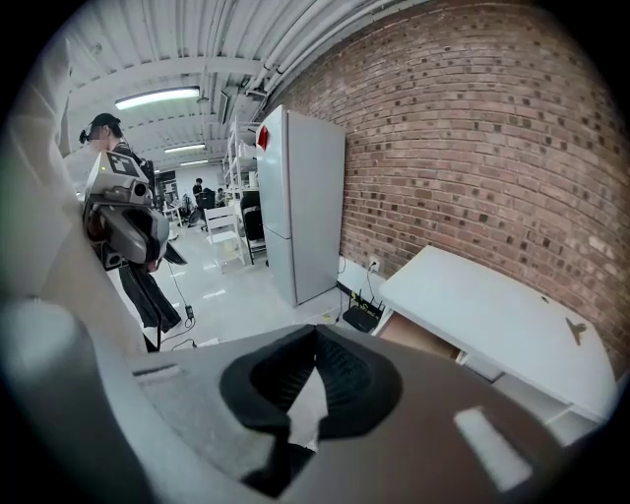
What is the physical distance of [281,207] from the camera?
3.211 feet

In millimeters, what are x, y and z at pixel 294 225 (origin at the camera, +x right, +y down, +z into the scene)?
(-144, -189, 1041)

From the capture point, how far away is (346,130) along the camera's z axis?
1044 millimetres

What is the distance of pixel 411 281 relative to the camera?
48.1 cm

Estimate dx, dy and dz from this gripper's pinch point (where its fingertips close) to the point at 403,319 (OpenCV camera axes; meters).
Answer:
(0.381, 0.232, 0.441)

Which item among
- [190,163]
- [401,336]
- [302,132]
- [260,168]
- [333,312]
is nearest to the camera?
[401,336]

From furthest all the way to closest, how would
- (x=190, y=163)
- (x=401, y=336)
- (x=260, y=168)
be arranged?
(x=190, y=163)
(x=260, y=168)
(x=401, y=336)

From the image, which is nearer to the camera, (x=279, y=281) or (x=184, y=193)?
(x=279, y=281)

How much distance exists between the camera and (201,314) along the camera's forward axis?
1.188m

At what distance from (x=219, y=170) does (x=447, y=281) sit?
6506 millimetres

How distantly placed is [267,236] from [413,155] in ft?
4.338

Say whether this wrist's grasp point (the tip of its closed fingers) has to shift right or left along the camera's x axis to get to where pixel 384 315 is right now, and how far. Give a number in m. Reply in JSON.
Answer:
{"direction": "right", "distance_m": 0.265}

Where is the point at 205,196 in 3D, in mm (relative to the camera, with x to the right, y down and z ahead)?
(-3049, -1560, 3440)

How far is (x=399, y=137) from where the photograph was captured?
0.745m

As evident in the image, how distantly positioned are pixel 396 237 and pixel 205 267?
2490 mm

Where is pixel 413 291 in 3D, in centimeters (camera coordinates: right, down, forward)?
(32.6, 13.0, 43.0)

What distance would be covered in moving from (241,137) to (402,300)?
2.547 metres

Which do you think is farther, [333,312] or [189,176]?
[189,176]

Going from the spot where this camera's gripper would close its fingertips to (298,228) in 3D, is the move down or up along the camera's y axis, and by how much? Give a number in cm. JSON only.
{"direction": "up", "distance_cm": 22.5}

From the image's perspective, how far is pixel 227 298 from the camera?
4.648ft

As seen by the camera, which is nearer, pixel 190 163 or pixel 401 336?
pixel 401 336

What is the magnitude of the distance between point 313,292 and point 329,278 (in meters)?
0.221

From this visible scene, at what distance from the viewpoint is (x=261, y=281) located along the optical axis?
171.7 cm

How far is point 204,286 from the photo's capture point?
1.561 m

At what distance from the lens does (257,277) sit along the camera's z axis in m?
1.794

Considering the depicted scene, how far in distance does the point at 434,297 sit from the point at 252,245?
210.2 centimetres

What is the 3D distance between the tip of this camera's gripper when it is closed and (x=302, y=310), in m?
1.318
